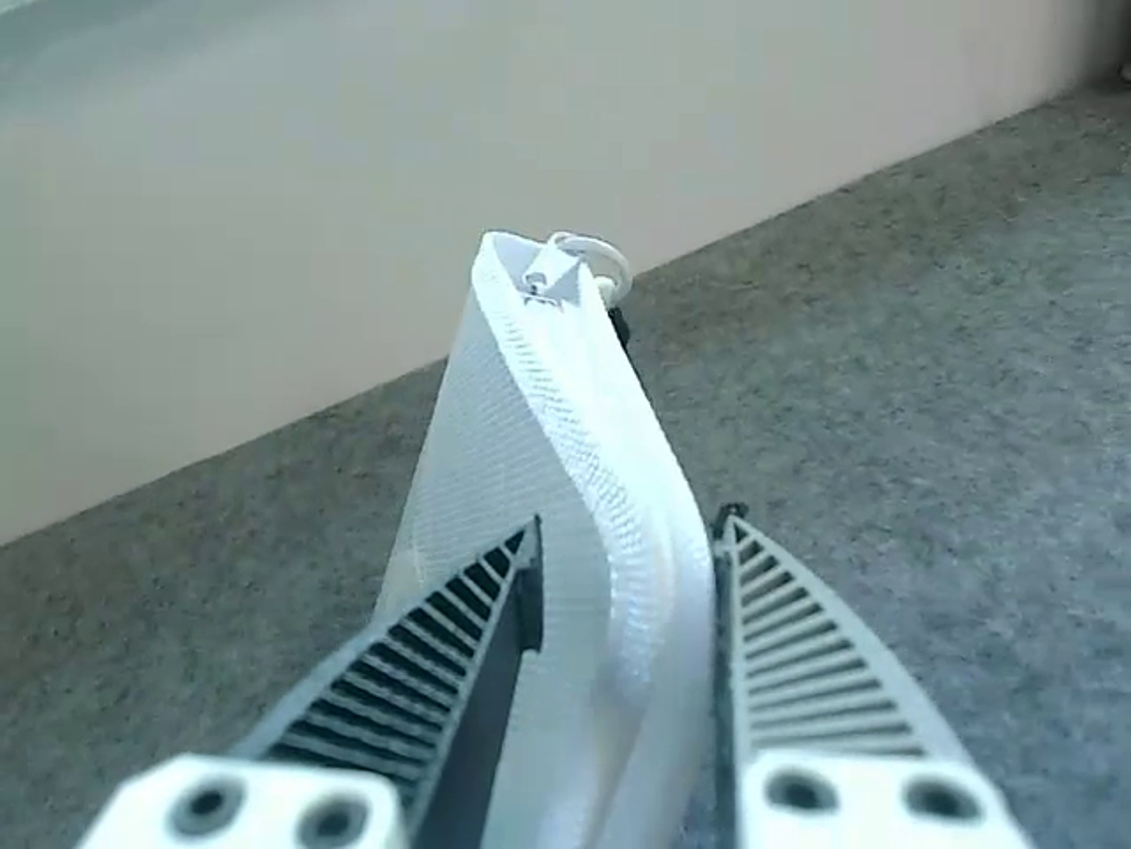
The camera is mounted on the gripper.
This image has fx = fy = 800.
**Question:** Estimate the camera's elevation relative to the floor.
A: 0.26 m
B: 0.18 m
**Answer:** A

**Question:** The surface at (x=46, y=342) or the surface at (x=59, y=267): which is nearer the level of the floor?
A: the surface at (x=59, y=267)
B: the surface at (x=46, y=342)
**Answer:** B

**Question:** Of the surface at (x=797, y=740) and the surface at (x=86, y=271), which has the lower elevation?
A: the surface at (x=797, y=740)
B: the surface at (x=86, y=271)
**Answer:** B

